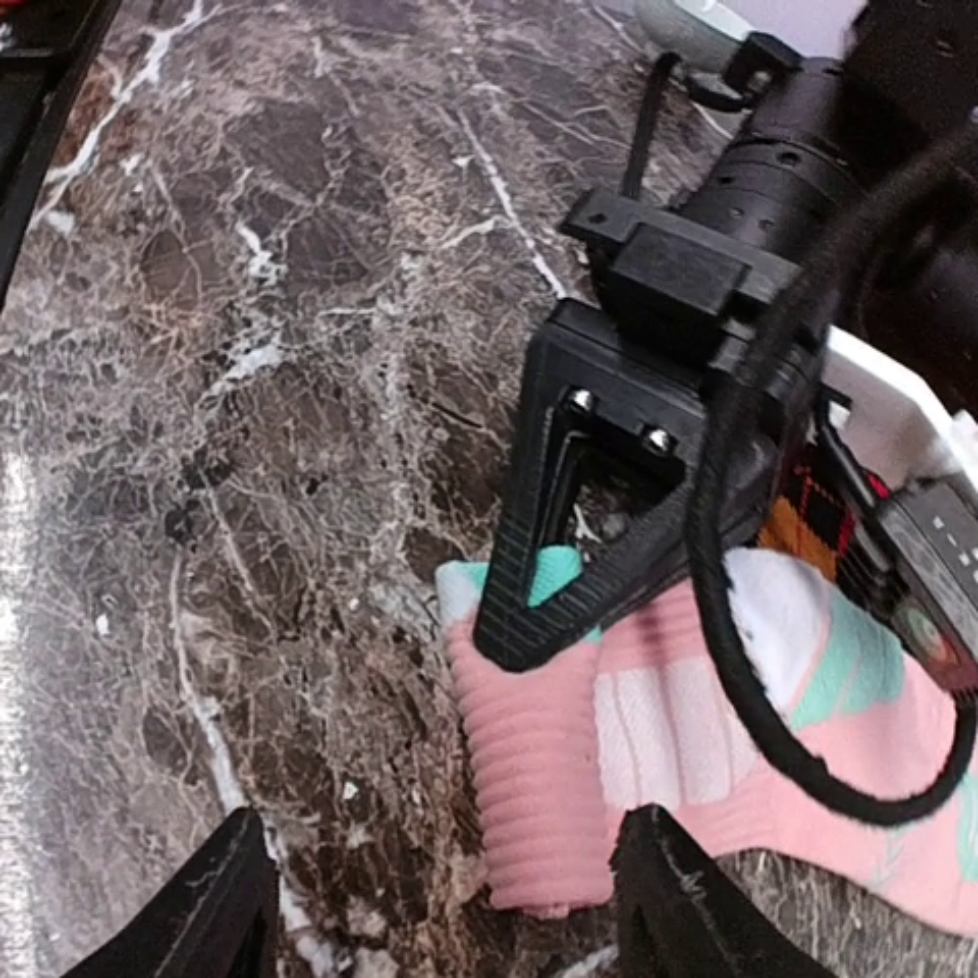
<question>How far forward is the pink sock at (974, 864), measured from the fingertips along where the gripper points? No need to be exact.</question>
<answer>I'd say 40 millimeters.</answer>
<question>how far to strafe and how far to raise or lower to aim at the pink sock at (974, 864)
No need to be exact.</question>
<answer>Move 193 millimeters right and 113 millimeters down.</answer>
